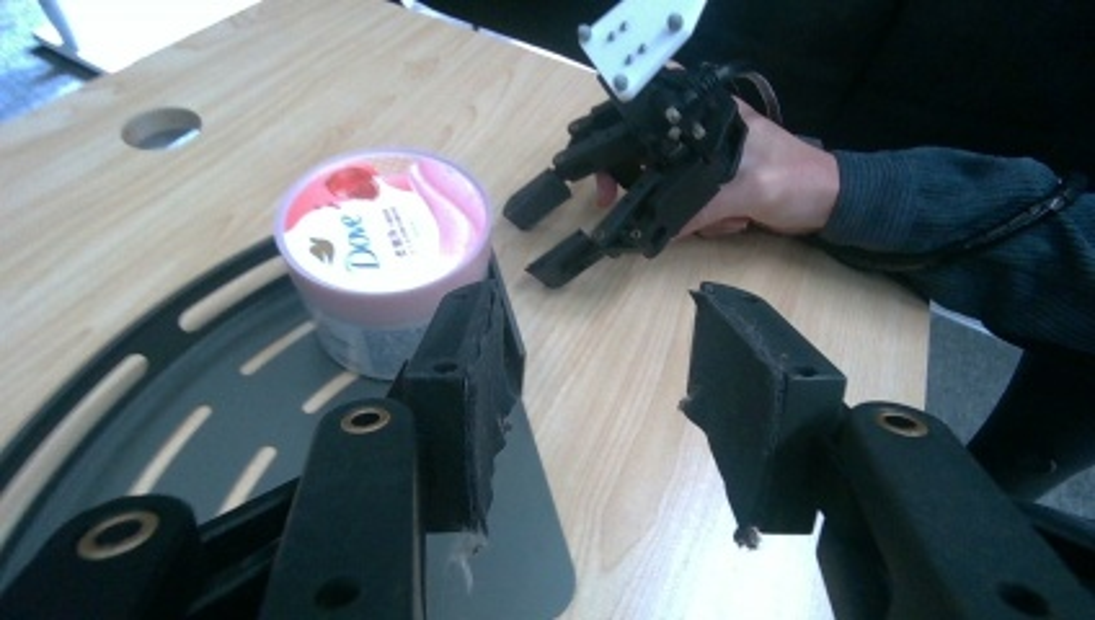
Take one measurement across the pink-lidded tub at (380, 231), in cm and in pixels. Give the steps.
Physical span ≈ 9.8 cm
Edges: (313, 315), (449, 162)
Span in the image = √((449 − 313)² + (315 − 162)²) = 205 px
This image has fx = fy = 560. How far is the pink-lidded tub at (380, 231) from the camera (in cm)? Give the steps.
Distance from the camera = focal length × physical span ÷ span in the image = 560 × 9.8 ÷ 205 = 26.8 cm
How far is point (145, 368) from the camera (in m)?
0.260
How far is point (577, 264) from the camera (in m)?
0.310
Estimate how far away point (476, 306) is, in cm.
9.8
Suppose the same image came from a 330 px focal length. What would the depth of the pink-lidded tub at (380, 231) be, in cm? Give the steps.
Distance from the camera = focal length × physical span ÷ span in the image = 330 × 9.8 ÷ 205 = 15.8 cm
